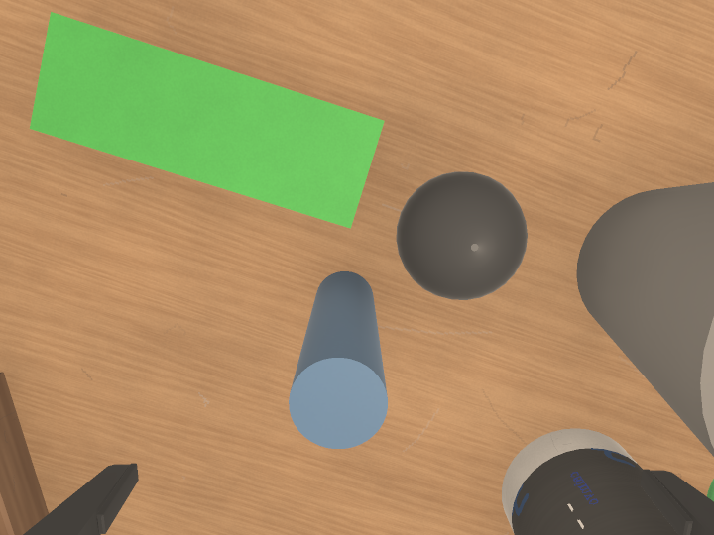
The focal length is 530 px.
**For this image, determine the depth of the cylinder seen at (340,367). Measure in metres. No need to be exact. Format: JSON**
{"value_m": 0.12}

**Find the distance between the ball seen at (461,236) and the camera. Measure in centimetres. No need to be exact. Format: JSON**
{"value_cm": 16}

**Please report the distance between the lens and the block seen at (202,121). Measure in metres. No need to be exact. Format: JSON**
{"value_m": 0.17}

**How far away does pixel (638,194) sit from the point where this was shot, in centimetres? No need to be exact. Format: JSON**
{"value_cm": 19}

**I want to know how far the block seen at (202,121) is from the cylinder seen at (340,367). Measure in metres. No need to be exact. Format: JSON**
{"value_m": 0.10}

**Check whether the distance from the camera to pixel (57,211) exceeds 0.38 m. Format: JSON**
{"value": false}

